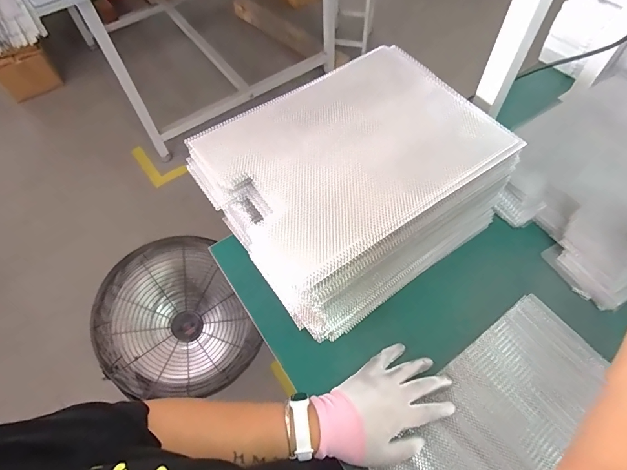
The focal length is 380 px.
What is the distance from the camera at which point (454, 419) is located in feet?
1.560

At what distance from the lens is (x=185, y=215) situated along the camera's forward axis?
2.044 meters

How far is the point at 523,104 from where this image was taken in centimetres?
85.2

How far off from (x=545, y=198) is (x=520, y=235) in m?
0.076

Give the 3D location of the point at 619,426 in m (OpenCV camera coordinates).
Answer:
(0.213, 0.133, 0.265)

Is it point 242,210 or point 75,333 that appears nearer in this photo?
point 242,210

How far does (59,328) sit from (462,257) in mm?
1877

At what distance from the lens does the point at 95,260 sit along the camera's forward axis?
1.906 meters

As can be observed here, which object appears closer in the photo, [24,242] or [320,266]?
[320,266]

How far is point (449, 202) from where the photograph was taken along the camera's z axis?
456 millimetres

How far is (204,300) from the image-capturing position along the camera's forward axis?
1021 mm

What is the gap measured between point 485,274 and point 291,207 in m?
0.415

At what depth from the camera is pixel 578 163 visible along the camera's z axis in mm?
599

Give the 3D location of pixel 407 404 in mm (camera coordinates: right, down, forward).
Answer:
(113, 203, 456)

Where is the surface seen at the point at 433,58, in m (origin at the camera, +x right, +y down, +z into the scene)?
(0.728, -1.073, 2.311)

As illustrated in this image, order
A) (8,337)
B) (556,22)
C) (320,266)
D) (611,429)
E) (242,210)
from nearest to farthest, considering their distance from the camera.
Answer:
(611,429), (320,266), (242,210), (556,22), (8,337)

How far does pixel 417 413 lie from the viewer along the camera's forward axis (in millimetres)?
450

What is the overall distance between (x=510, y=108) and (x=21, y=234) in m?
2.091

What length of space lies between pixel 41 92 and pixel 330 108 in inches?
81.53

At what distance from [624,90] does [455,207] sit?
17.46 inches

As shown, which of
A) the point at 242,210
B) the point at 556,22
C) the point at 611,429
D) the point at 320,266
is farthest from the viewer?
the point at 556,22

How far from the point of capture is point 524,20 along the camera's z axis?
0.430 meters

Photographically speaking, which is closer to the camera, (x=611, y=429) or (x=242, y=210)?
(x=611, y=429)
